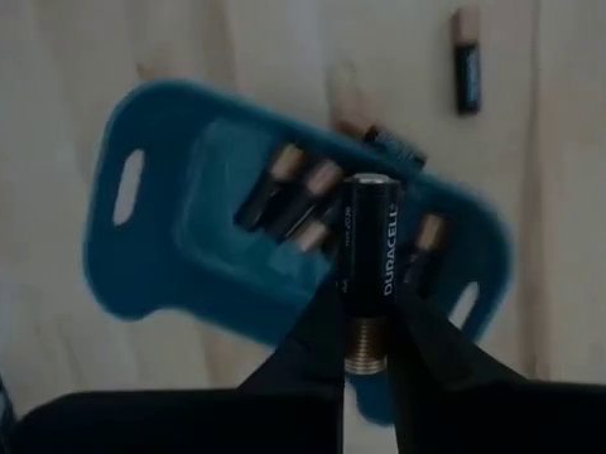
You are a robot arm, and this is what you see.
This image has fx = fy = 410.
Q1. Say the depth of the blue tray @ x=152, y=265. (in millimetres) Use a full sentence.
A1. The blue tray @ x=152, y=265 sits 195 millimeters from the camera.

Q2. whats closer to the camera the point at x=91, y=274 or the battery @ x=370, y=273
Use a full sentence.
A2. Comparing the point at x=91, y=274 with the battery @ x=370, y=273, the nearer to the camera is the battery @ x=370, y=273.

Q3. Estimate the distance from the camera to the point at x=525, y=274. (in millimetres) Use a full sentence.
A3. The point at x=525, y=274 is at a depth of 198 millimeters.

